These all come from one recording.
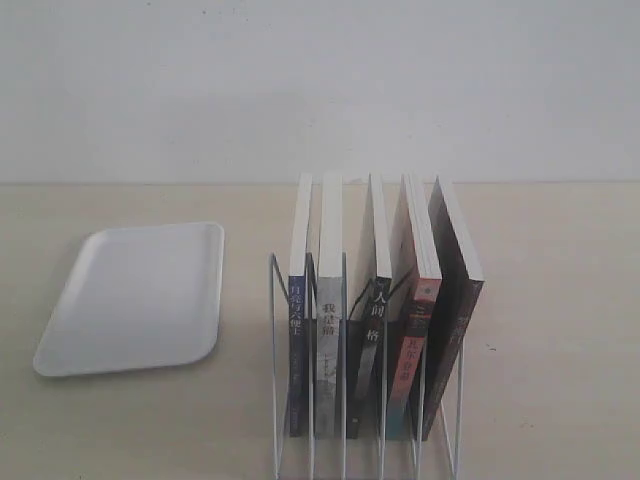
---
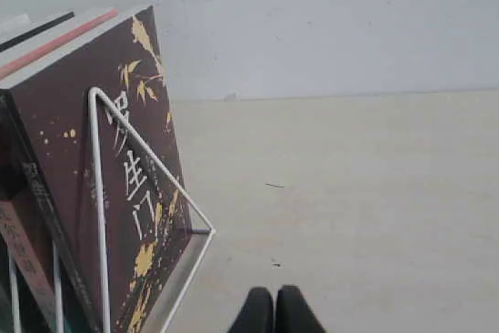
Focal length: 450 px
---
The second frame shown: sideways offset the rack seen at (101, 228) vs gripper 0.099 m left.
